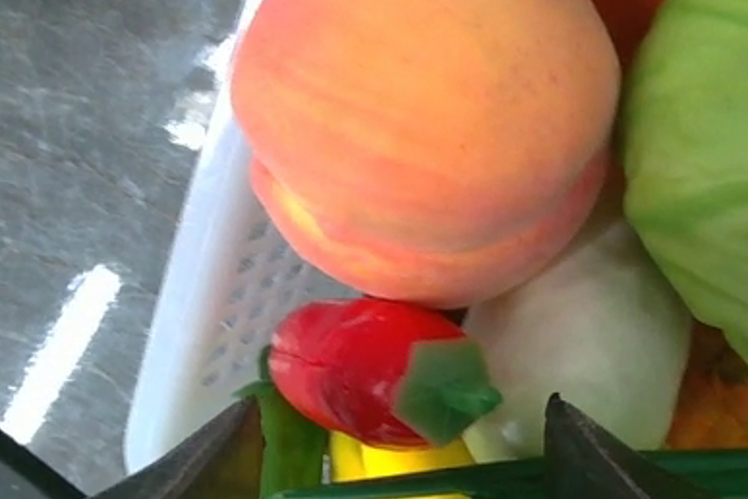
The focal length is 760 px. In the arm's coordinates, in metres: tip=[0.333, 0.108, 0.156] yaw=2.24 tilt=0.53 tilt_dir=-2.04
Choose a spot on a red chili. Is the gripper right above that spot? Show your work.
Red chili: at (358, 368)
Going straight down, the gripper lands at: (402, 420)
Error right in the image ≈ -0.009 m
Error up in the image ≈ 0.010 m
Image right, in the arm's axes = (cos(yaw), sin(yaw)) = (cos(2.24), sin(2.24)) = (-0.620, 0.784)
Image up, in the arm's axes = (-sin(yaw), cos(yaw)) = (-0.784, -0.620)
Move = error right × image right + error up × image up = -0.009 × (-0.620, 0.784) + 0.010 × (-0.784, -0.620) = (-0.002, -0.013) m
New position = tip + move = (0.333, 0.108) + (-0.002, -0.013) = (0.331, 0.095) m
Distance to move = √((-0.002)² + (-0.013)²) = 0.013 m
Lined up (within 0.02 m)? 0.013 < 0.02, so yes
